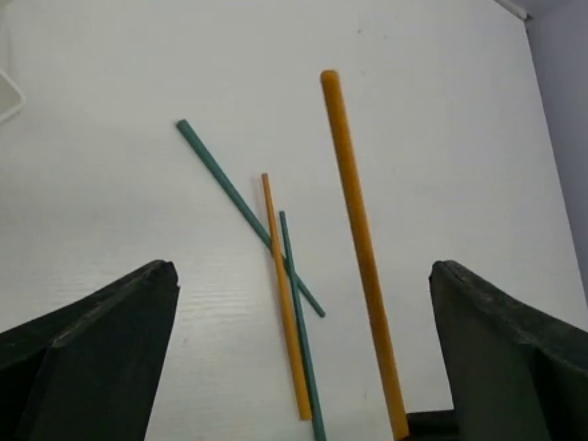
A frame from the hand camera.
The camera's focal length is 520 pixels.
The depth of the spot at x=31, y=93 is 31.8 centimetres.
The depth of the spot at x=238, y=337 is 36.8 centimetres.
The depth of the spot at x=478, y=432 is 10.5 centimetres.
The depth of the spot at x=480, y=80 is 71.1 centimetres.
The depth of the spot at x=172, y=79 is 38.5 centimetres.
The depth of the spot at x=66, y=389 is 8.9 centimetres.
